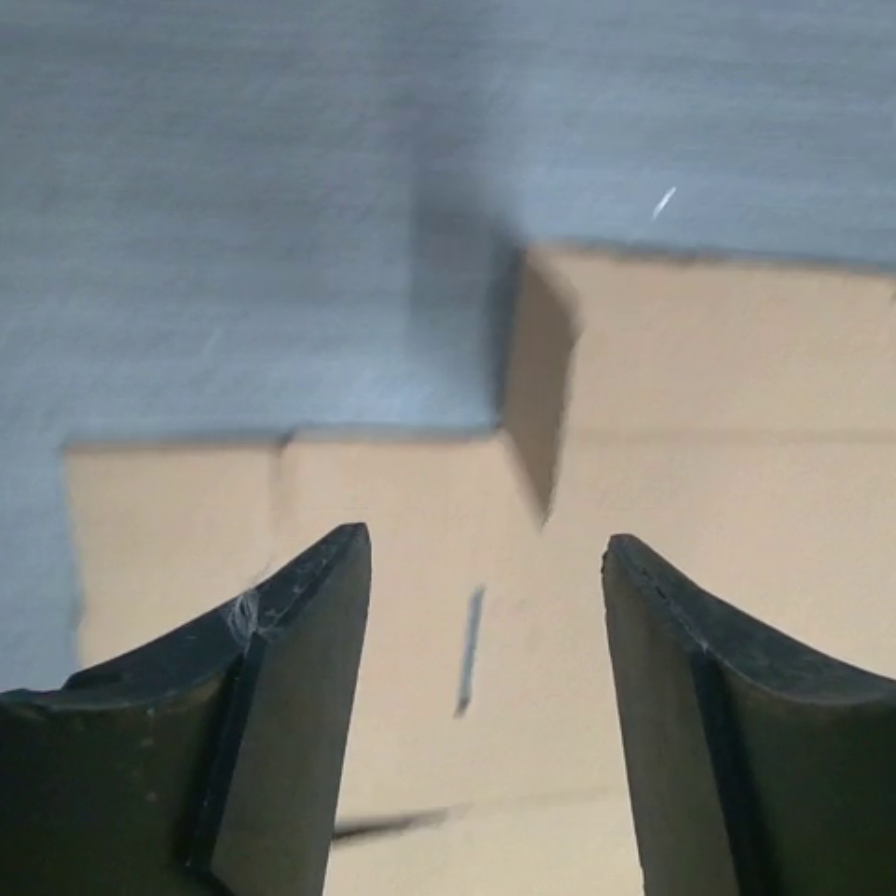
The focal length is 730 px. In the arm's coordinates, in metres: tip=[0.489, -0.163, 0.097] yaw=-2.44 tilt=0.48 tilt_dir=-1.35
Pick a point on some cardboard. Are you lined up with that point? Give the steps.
Cardboard: pixel (852, 448)
Going straight down, the gripper lands at: (420, 395)
Offset right in the image ≈ 0.156 m
Offset up in the image ≈ -0.032 m
Image right, in the arm's axes = (cos(yaw), sin(yaw)) = (cos(-2.44), sin(-2.44)) = (-0.764, -0.645)
Image up, in the arm's axes = (-sin(yaw), cos(yaw)) = (0.645, -0.764)
Move = offset right × image right + offset up × image up = 0.156 × (-0.764, -0.645) + (-0.032) × (0.645, -0.764) = (-0.140, -0.076) m
New position = tip + move = (0.489, -0.163) + (-0.140, -0.076) = (0.349, -0.239) m
Length of the move = √((-0.140)² + (-0.076)²) = 0.159 m
Lined up (within 0.02 m)? 0.159 ≥ 0.02, so no
